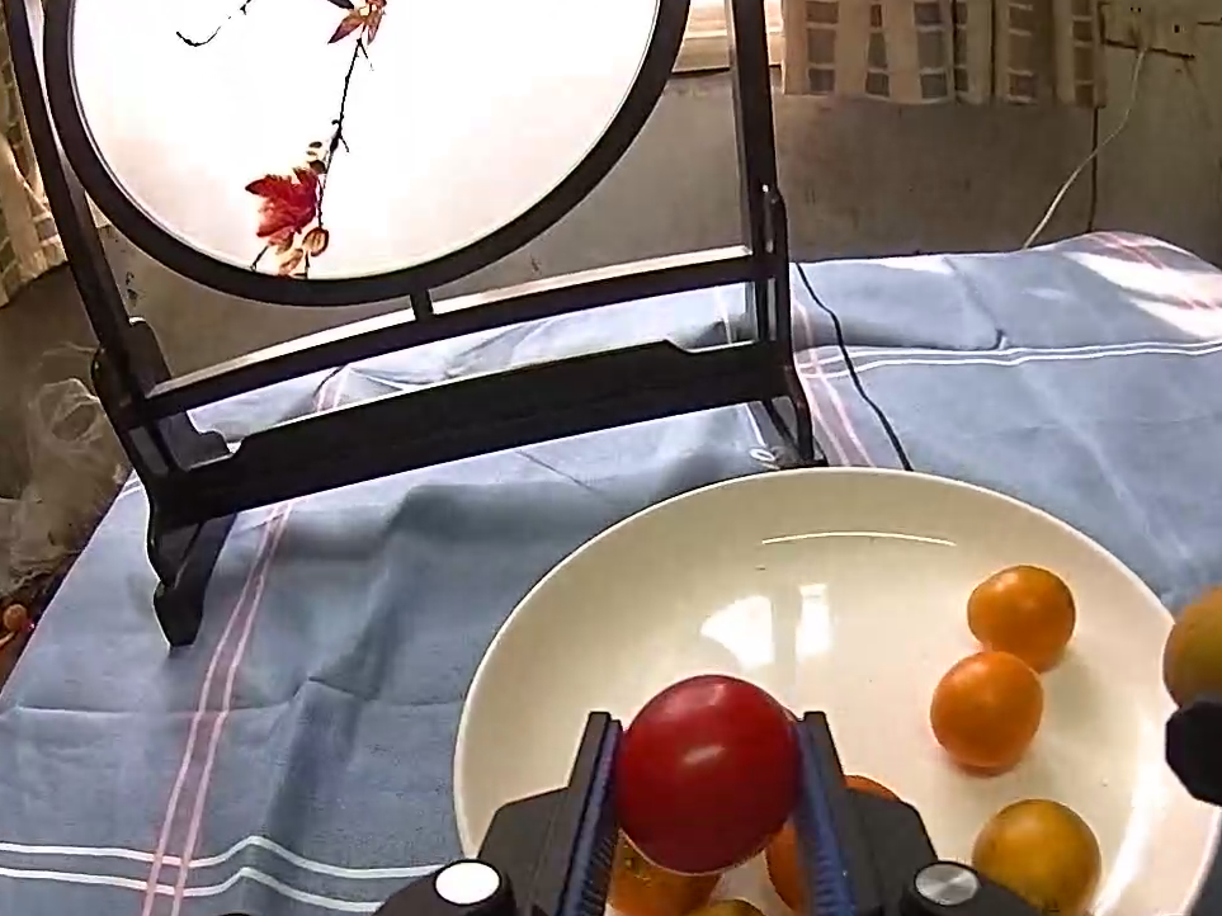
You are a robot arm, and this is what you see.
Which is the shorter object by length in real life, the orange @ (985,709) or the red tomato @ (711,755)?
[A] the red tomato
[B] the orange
[A] the red tomato
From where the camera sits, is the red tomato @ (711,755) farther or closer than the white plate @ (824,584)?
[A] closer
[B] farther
[A] closer
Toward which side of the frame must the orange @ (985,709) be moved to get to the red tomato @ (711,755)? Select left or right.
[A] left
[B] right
[A] left
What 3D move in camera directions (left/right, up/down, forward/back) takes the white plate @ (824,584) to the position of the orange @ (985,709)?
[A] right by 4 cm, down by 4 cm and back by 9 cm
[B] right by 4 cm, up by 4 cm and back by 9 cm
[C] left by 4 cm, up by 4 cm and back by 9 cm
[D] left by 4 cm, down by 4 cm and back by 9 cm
[A] right by 4 cm, down by 4 cm and back by 9 cm
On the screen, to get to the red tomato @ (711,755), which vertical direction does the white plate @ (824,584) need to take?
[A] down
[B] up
[A] down
